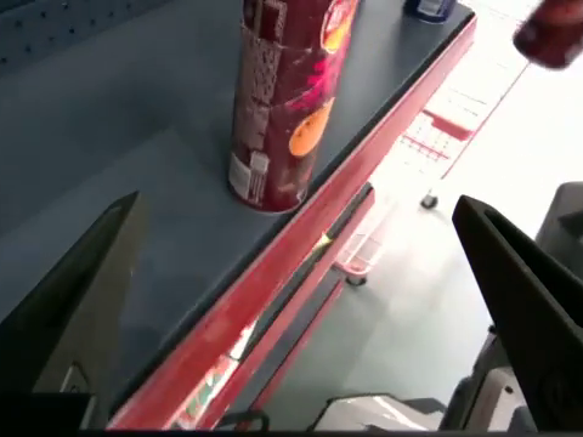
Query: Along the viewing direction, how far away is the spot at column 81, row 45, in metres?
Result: 0.398 metres.
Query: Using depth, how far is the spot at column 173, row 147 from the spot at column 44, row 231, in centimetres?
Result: 12.0 centimetres.
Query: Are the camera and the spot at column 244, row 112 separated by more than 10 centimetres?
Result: Yes.
